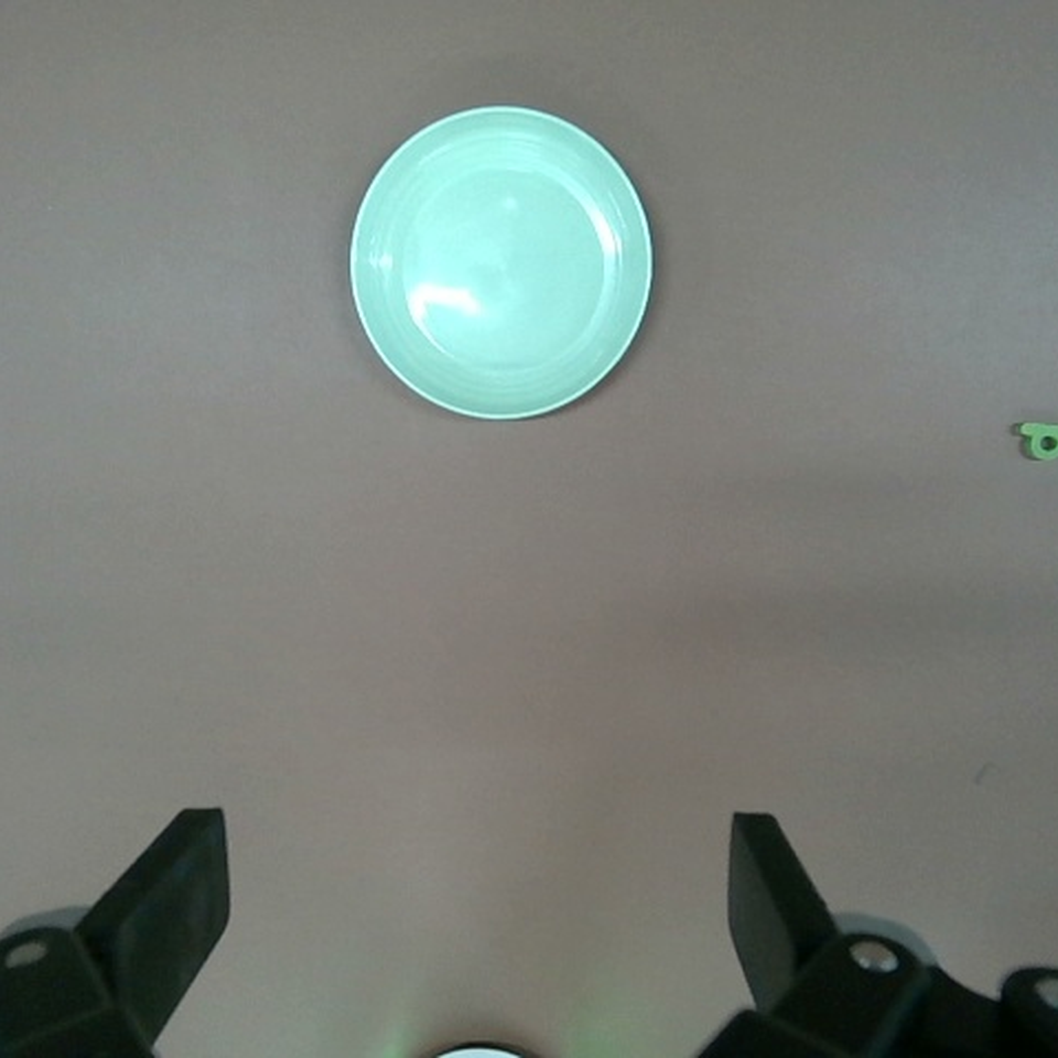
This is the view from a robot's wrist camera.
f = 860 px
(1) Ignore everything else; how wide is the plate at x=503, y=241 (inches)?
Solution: 7.9
